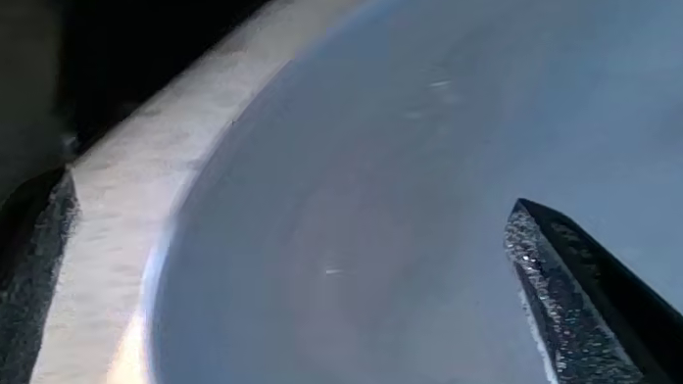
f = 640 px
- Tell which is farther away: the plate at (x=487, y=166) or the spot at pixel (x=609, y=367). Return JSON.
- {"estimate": "plate at (x=487, y=166)"}
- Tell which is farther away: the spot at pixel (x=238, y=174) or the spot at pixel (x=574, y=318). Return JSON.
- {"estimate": "spot at pixel (x=238, y=174)"}
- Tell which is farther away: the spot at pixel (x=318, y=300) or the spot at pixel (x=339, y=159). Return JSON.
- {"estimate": "spot at pixel (x=318, y=300)"}
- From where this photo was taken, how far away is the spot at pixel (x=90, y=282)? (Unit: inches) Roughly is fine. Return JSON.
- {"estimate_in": 6}
